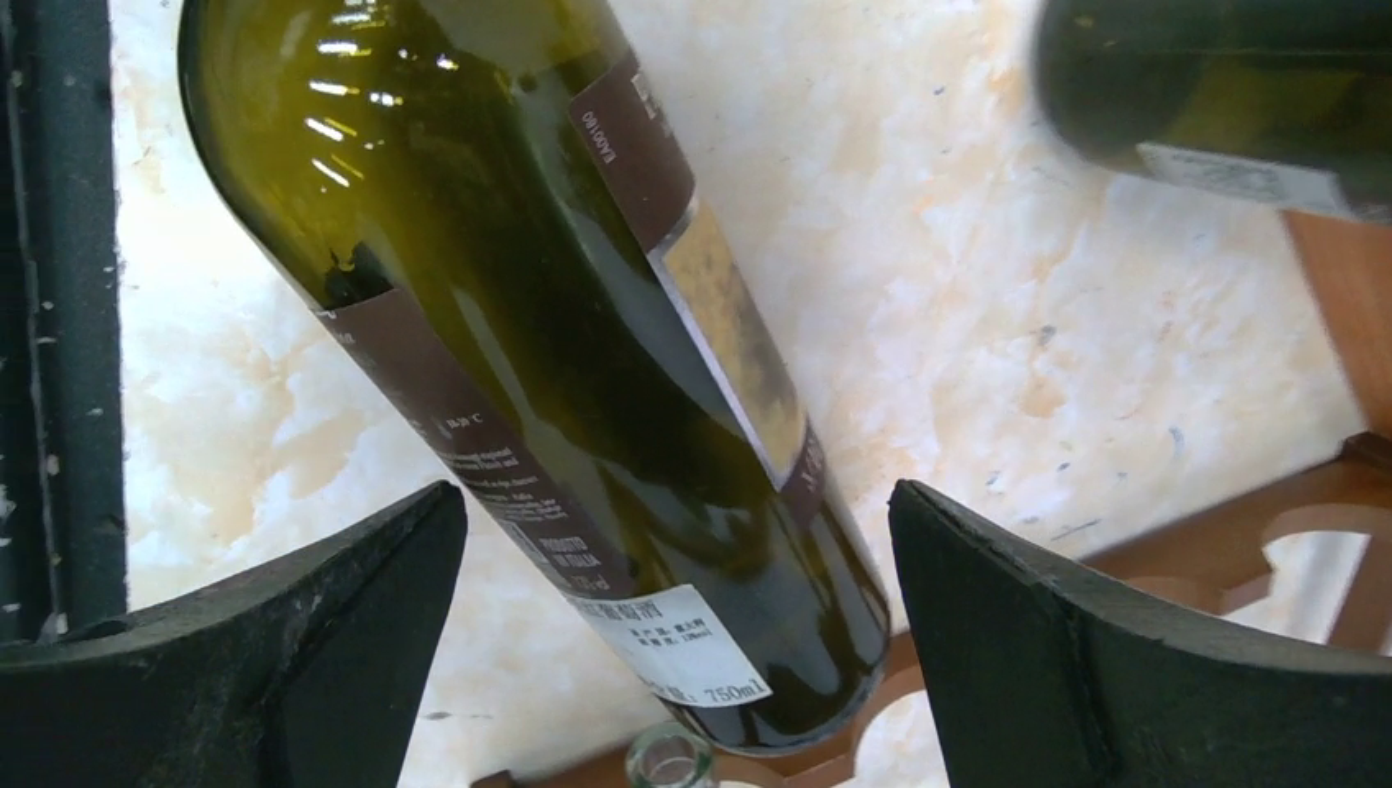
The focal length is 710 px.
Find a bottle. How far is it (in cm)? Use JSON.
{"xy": [437, 146], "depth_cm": 10.2}
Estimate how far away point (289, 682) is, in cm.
8.4
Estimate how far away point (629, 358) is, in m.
0.125
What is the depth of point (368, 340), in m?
0.118
